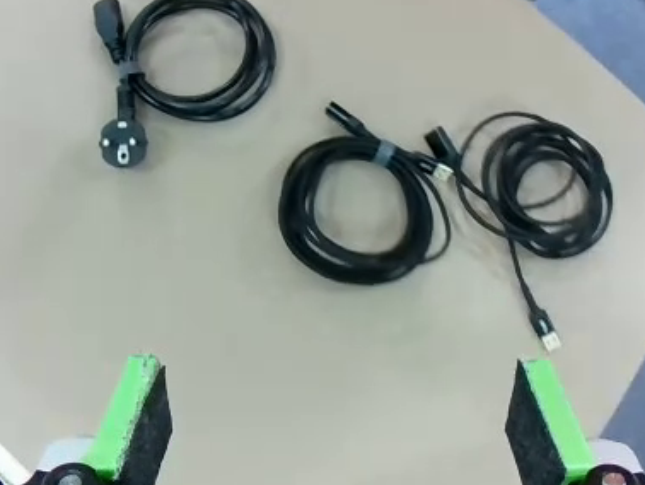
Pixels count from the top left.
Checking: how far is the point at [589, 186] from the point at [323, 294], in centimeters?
Approximately 25.0 cm.
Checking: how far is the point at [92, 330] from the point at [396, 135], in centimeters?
Approximately 28.6 cm.
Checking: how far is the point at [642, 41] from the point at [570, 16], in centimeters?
Approximately 25.9 cm.
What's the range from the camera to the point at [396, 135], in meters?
The camera is 0.501 m from the point at [396, 135].
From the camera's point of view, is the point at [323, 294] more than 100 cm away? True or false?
false
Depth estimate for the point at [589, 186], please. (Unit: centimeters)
About 50.4 cm from the camera.
